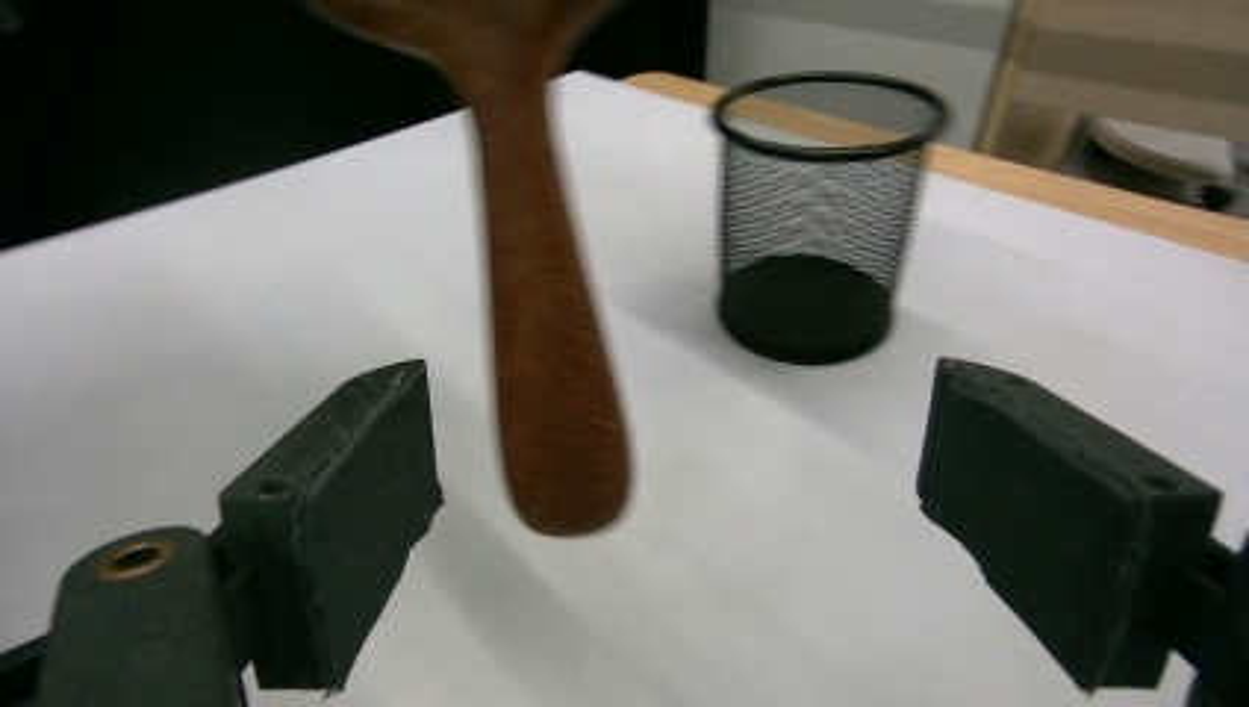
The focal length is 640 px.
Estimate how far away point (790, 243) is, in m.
0.251
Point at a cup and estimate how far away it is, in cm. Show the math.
Pixel: (826, 131)
Edges: (829, 75), (829, 360)
Size in the image = 360 - 75 = 285 px
Actual size ≈ 12.4 cm
Depth = focal length × actual size / size in the image = 640 × 12.4 / 285 = 27.8 cm
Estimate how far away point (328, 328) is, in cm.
32.7
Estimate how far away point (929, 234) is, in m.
0.359
